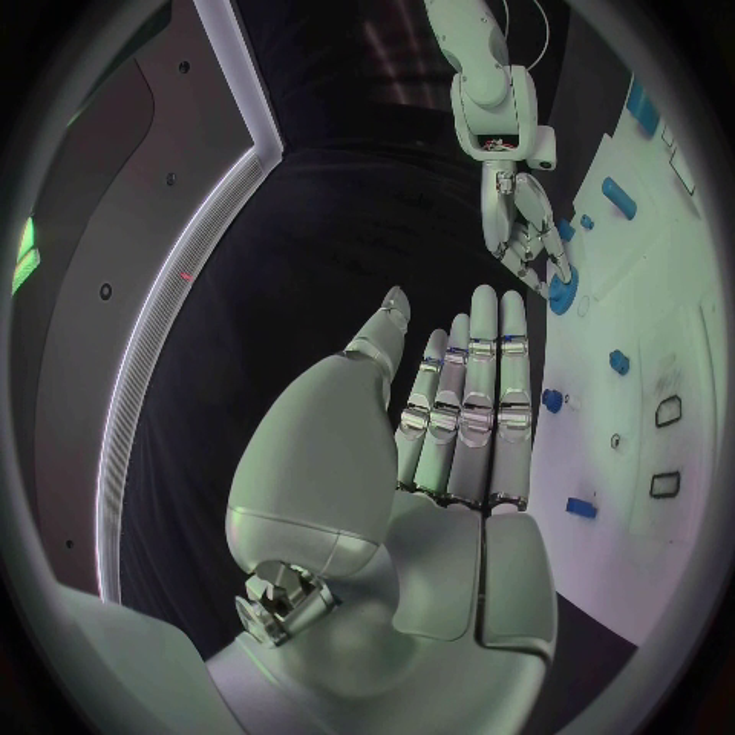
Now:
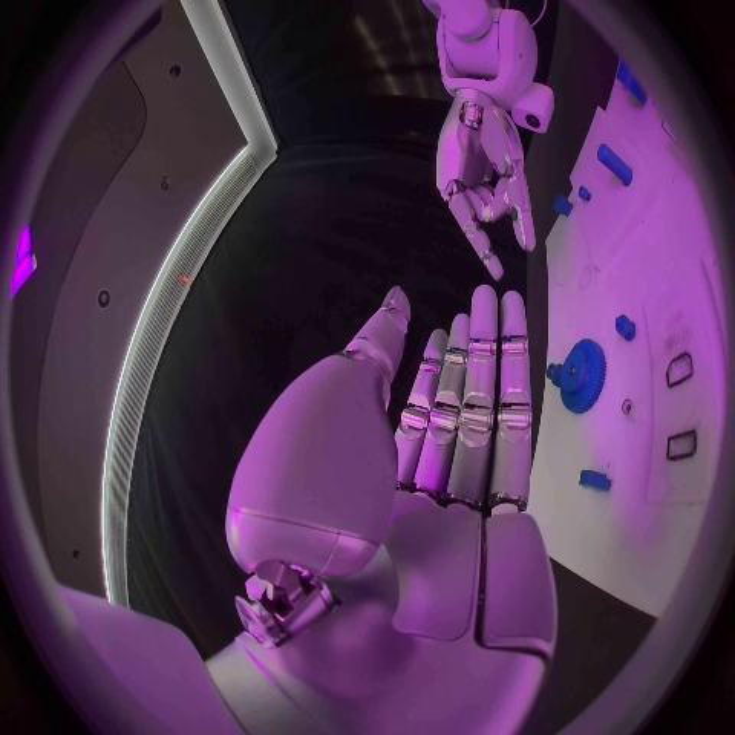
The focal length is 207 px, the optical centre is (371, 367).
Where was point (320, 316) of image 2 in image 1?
[322, 321]
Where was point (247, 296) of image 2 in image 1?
[249, 297]
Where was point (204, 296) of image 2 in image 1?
[206, 294]
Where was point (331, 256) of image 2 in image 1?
[334, 262]
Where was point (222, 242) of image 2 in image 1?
[226, 241]
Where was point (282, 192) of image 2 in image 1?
[287, 194]
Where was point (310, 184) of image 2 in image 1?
[314, 188]
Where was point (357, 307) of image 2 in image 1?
[358, 314]
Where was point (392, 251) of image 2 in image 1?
[395, 260]
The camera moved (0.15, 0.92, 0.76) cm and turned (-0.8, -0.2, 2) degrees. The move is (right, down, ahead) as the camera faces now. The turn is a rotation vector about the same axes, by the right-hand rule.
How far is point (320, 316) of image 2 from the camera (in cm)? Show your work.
Same point in image 1: (322, 321)
Lens distortion: too large to triangulate
Depth by eye ≈ 67.4 cm
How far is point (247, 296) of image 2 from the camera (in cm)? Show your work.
Same point in image 1: (249, 297)
Lens distortion: too large to triangulate
Depth by eye ≈ 78.2 cm
